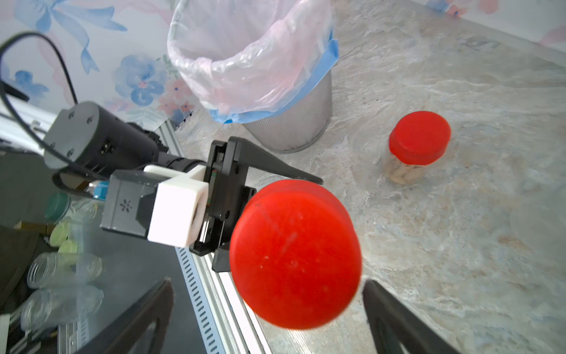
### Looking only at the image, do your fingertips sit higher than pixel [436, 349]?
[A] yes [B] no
[A]

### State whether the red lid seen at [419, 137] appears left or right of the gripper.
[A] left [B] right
[B]

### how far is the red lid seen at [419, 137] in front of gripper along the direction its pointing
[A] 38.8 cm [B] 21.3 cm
[B]

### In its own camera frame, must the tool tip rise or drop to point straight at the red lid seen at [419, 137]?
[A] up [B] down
[A]

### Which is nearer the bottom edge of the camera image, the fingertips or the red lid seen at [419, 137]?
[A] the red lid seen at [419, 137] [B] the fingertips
[B]

